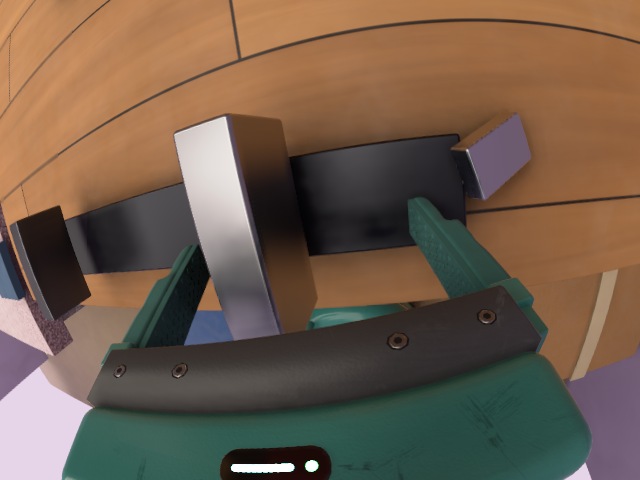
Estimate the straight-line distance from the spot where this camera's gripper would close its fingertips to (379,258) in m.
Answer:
0.062

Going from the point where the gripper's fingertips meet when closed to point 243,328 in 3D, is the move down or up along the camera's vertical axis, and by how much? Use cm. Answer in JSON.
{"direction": "down", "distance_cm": 3.7}

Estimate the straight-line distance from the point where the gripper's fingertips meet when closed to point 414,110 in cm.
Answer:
9.8

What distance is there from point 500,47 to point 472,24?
0.022 metres

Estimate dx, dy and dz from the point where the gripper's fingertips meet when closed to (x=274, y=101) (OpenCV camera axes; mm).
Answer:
(-20, -85, 16)

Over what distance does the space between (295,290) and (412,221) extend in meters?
0.066

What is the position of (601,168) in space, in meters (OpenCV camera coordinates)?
(0.194, -0.049, 0.135)

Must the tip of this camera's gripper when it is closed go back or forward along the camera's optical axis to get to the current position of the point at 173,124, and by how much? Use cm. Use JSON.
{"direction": "forward", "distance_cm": 3.4}

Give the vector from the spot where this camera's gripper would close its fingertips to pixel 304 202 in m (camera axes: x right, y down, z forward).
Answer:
(0.000, -0.020, 0.012)

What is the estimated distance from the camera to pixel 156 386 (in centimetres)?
5.7

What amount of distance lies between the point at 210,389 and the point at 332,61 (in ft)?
0.565

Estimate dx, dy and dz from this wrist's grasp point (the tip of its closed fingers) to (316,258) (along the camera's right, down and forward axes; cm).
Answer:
(0.6, 1.3, 4.7)

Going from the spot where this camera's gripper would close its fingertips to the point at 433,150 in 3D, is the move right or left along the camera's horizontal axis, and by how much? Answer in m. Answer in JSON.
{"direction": "right", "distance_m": 0.067}

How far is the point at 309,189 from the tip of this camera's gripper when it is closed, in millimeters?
28

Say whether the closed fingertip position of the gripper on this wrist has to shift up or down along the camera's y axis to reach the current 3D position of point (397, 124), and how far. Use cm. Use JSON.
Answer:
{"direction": "up", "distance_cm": 6.6}

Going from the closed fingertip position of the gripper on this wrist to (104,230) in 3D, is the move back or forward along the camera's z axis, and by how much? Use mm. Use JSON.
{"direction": "forward", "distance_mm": 54}

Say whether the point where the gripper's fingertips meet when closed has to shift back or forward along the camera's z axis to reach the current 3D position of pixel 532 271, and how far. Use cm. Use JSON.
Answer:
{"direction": "forward", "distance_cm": 1.8}

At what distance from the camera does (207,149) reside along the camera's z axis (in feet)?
0.300

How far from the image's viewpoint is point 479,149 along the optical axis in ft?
0.407

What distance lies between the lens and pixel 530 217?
0.160 meters
